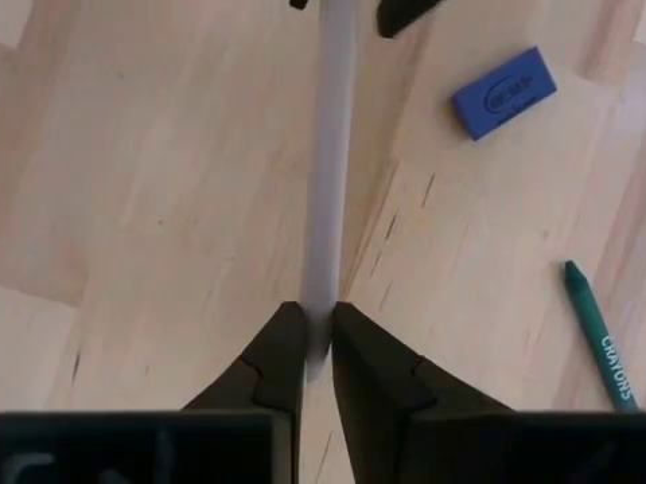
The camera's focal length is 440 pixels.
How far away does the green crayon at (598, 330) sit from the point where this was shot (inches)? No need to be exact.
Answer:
8 inches.
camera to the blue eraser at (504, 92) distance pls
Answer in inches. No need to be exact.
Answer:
7 inches.
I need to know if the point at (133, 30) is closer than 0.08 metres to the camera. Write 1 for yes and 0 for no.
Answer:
0
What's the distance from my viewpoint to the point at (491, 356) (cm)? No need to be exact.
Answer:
19 centimetres.
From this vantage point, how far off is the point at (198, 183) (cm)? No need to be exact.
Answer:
16 centimetres.
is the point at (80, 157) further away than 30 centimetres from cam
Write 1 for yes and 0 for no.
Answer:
0
